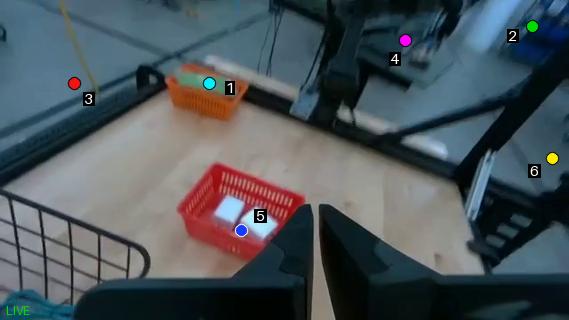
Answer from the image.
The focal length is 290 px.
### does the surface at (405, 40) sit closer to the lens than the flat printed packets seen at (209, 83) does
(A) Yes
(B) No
(B)

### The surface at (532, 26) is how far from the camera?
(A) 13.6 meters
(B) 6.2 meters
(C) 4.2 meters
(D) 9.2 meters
(C)

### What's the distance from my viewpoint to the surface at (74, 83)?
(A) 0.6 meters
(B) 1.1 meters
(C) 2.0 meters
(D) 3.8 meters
(C)

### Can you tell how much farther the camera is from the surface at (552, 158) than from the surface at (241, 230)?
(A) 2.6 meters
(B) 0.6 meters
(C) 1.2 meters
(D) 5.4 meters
(A)

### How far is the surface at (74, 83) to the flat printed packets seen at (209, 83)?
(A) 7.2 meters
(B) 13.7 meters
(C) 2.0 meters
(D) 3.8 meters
(C)

